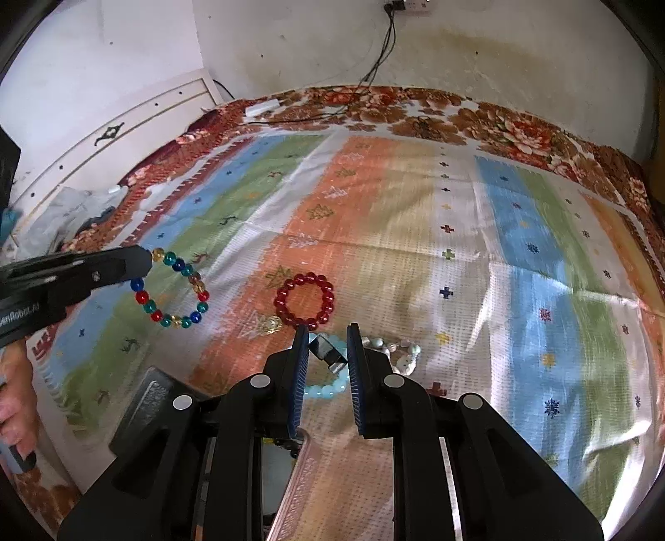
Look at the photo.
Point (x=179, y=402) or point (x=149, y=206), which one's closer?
Point (x=179, y=402).
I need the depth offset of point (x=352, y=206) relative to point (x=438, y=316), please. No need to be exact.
14 centimeters.
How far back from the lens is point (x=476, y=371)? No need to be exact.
20 centimeters.
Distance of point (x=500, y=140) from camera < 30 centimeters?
No.
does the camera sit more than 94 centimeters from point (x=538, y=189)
No.
